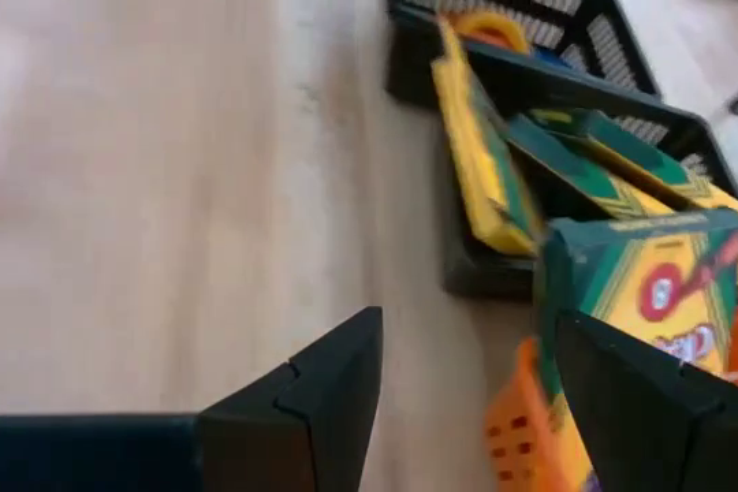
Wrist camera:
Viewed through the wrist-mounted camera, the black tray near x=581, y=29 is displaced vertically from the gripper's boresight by 9.1 cm up.
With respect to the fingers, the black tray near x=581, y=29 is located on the right.
